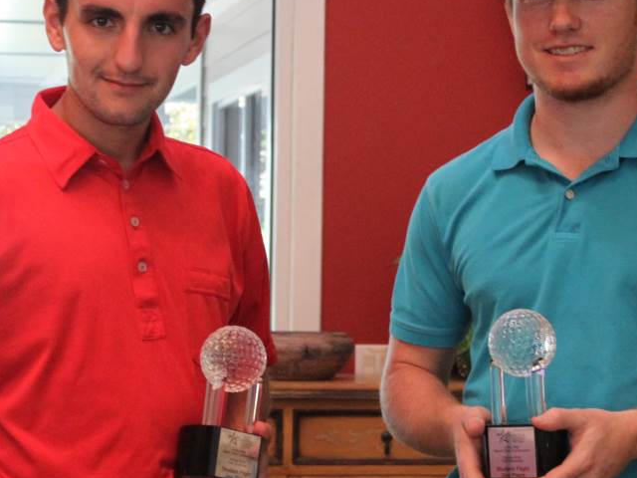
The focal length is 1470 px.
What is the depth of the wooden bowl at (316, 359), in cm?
366.6
